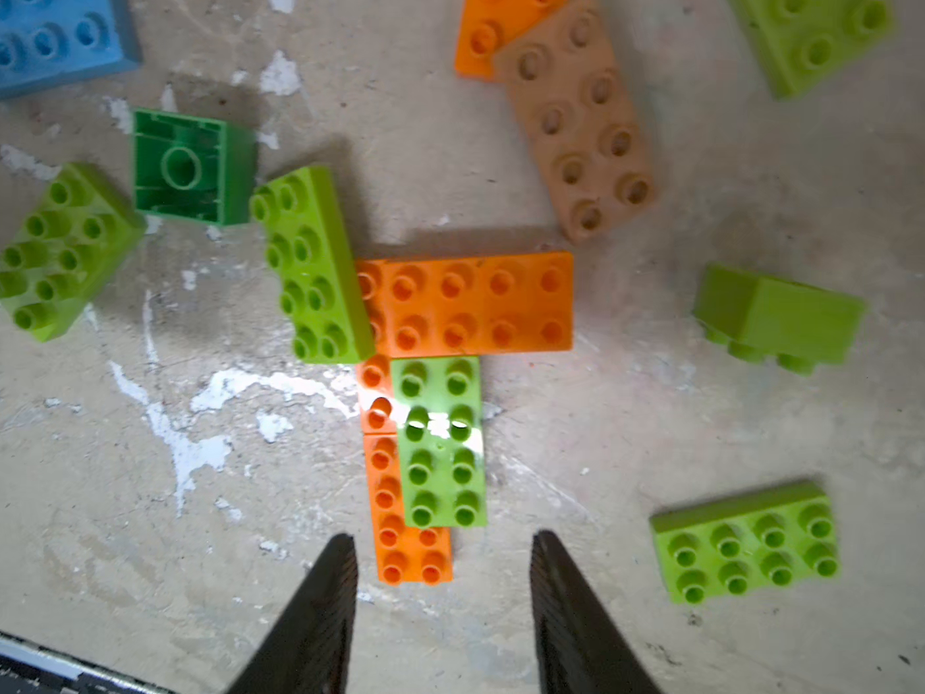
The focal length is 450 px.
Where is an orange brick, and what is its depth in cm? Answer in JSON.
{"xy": [462, 305], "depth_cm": 15.2}
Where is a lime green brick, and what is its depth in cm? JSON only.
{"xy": [738, 544], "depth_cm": 16.6}
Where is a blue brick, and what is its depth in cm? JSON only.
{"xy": [40, 28], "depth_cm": 14.9}
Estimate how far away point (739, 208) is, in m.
0.155
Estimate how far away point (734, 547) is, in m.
0.169
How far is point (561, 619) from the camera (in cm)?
7.3
